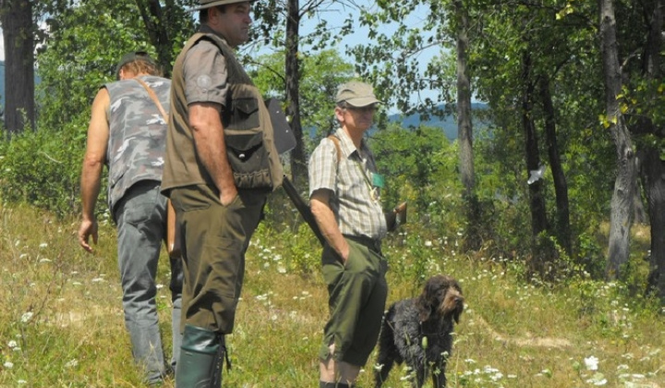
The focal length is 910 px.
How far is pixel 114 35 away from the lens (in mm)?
14469

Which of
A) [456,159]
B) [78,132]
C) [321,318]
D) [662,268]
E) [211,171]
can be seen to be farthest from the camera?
[456,159]

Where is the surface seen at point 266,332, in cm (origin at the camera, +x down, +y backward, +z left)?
(108, -712, 52)

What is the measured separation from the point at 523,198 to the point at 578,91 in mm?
3490

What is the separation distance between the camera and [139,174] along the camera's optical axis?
5.30 metres

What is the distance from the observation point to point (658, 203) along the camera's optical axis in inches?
647

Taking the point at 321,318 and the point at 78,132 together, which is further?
the point at 78,132

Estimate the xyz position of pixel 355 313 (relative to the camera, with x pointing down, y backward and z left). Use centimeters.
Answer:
(68, -519, -13)

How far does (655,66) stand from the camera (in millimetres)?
15141

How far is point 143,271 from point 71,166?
8.21m

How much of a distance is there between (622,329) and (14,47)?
68.5 ft

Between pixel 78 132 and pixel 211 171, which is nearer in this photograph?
pixel 211 171

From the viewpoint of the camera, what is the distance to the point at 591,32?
664 inches

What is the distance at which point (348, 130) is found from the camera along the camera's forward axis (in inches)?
210

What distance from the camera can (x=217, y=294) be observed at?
154 inches

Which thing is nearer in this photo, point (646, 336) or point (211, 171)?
point (211, 171)

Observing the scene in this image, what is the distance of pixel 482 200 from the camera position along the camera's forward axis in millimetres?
17672

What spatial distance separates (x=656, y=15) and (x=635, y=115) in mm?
2486

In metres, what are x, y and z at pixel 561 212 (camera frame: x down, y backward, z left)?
(0.40, -19.00, -4.78)

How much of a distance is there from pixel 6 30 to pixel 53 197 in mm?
14704

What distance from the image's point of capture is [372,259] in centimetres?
528

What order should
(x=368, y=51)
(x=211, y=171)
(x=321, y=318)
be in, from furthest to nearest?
(x=368, y=51)
(x=321, y=318)
(x=211, y=171)

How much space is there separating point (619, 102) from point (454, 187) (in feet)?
18.9
